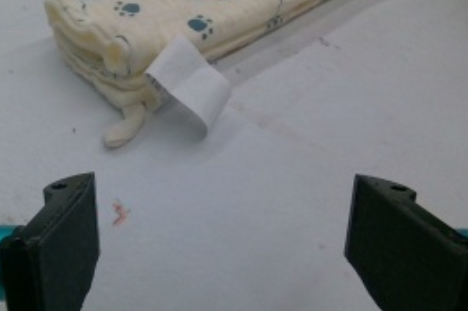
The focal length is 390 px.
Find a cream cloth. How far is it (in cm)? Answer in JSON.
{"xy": [225, 4], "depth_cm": 22.8}
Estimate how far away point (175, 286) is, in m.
0.149
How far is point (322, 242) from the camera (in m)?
0.168
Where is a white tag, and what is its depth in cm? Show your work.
Position in the image: (179, 72)
Endpoints: (161, 54), (222, 107)
Size in the image = sqrt((222 - 161)^2 + (107 - 54)^2) = 81 px
True size ≈ 3.9 cm
Distance = focal length * true size / size in the image = 390 * 3.9 / 81 = 18.8 cm
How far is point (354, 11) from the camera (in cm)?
29.4
